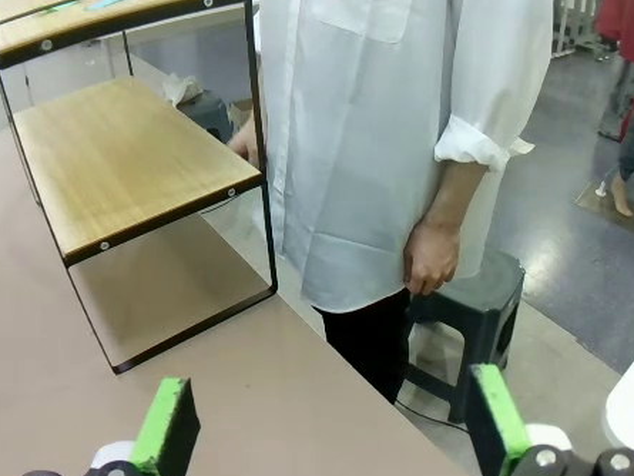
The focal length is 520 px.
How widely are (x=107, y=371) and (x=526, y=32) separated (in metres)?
0.568

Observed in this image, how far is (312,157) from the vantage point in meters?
0.697

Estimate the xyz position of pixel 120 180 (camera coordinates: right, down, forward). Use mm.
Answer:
(-199, -58, 492)

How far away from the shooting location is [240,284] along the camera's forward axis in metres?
0.611

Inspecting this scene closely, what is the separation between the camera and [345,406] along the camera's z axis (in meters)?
0.472

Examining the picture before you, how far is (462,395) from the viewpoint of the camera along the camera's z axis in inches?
50.71

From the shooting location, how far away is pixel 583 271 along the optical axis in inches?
70.89

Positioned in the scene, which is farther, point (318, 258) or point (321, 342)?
point (318, 258)

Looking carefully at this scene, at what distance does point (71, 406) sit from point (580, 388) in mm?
1425

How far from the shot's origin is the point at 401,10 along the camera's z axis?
531 mm

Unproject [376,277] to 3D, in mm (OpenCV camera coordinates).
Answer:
(88, 57, 749)

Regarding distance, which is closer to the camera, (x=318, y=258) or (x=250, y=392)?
(x=250, y=392)

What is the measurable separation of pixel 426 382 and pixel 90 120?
3.558 feet

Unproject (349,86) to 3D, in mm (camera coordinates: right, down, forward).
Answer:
(40, -185, 607)

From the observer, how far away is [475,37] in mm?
512

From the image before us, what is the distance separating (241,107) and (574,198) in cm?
172.4

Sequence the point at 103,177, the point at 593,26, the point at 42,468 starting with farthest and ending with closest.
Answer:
the point at 593,26 > the point at 103,177 > the point at 42,468

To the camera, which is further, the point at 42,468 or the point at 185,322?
the point at 185,322

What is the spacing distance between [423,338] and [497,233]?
739mm

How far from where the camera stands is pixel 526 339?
155.3cm

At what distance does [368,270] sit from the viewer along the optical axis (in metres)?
0.744

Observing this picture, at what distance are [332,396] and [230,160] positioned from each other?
256 millimetres

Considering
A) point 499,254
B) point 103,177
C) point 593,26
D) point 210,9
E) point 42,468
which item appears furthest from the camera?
point 593,26
